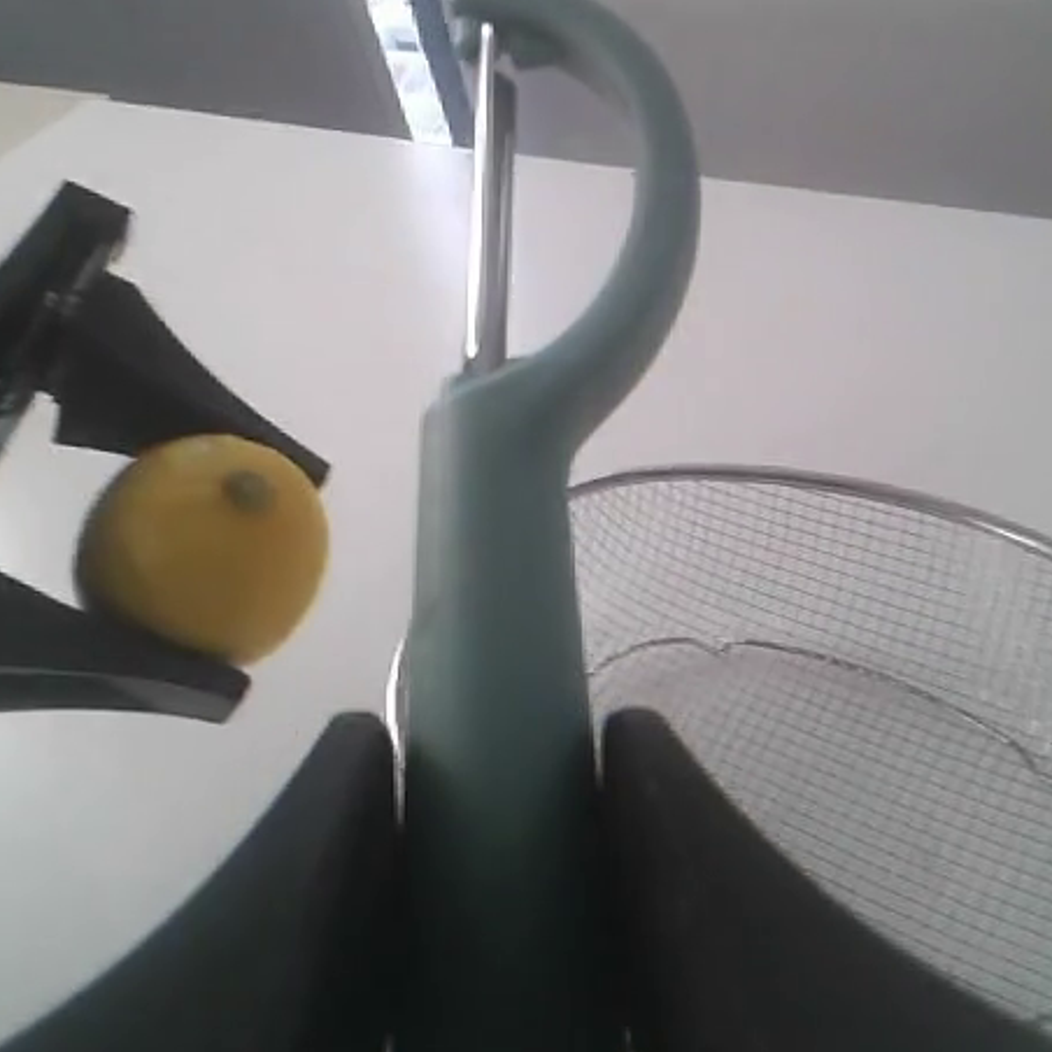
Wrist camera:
1. How broad is the lemon (centimeters)? Leave out the unit.
5.7
2. How far is the lemon from where the picture was taken (centimeters)? Leave out the unit.
27.1
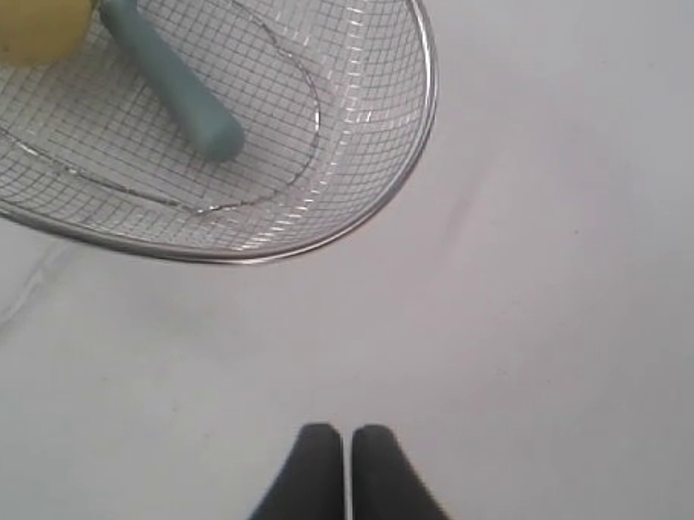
3. How broad is the peeler handle (centimeters)? Leave out the unit.
2.0
4. How far is the lemon from where the picture was taken (centimeters)? Leave out the unit.
33.4
